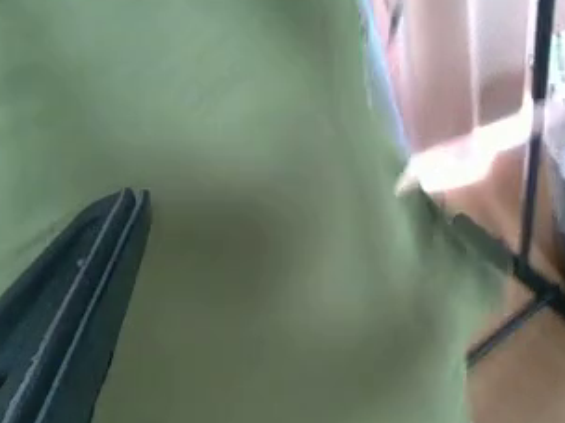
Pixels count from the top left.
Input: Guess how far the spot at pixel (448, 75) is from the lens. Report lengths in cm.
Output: 106.4 cm
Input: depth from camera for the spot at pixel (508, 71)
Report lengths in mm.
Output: 1130 mm
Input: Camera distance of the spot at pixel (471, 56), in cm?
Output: 106.1 cm
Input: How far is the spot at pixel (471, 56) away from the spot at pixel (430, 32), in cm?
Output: 12.4 cm
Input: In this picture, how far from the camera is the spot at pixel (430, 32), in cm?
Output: 98.3 cm
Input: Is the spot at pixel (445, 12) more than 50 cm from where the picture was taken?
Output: yes
